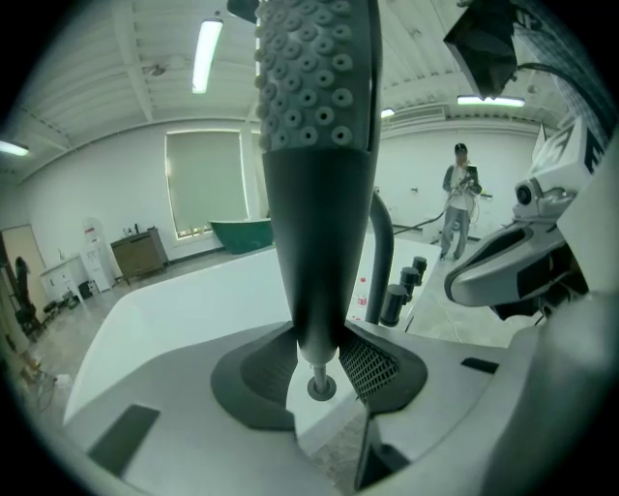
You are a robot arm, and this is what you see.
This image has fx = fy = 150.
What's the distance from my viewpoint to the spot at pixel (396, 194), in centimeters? 361.6 cm, roughly.
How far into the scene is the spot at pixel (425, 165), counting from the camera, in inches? Somewhere near 109.1 in.
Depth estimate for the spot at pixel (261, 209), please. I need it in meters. It's 3.371 m away.
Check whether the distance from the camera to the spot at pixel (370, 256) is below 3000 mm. yes
